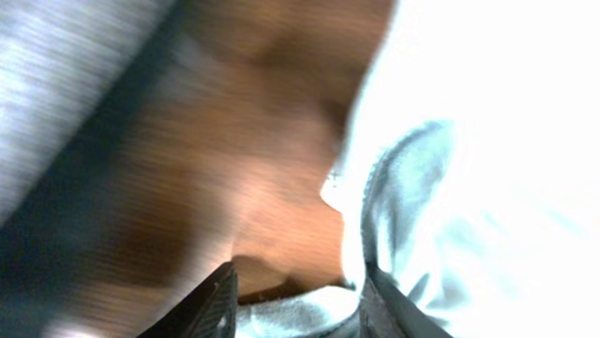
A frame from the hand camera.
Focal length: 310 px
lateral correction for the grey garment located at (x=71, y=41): Left.
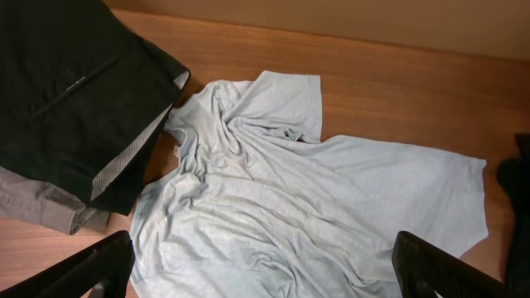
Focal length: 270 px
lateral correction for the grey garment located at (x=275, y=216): Right.
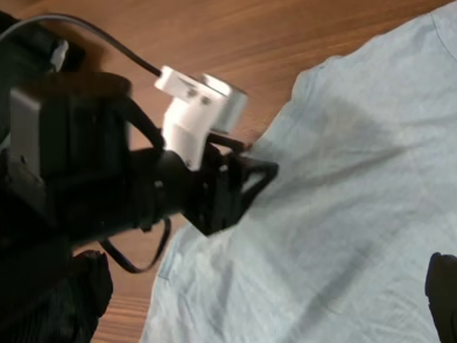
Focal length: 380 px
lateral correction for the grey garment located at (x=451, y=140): Right.
